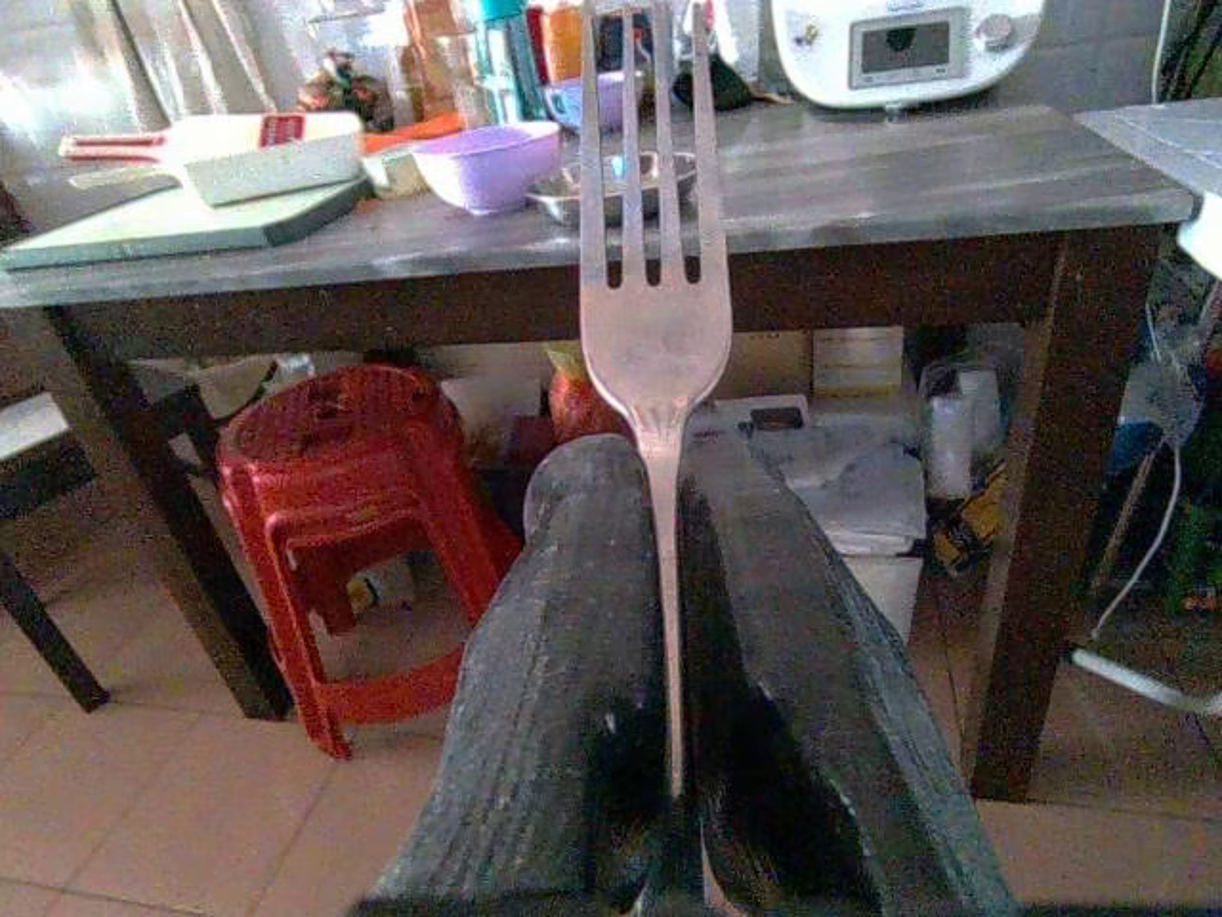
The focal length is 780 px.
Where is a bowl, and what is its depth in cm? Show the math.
Pixel: (482, 170)
Edge pixels: (425, 178), (557, 161)
Size in the image = √((557 − 425)² + (178 − 161)²) = 133 px
True size ≈ 12.2 cm
Distance from the camera = focal length × true size / size in the image = 780 × 12.2 / 133 = 71.5 cm
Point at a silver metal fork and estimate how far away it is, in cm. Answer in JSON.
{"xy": [655, 342], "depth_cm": 10.8}
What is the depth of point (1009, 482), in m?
0.70
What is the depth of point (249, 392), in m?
1.39
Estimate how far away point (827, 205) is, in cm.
59.6
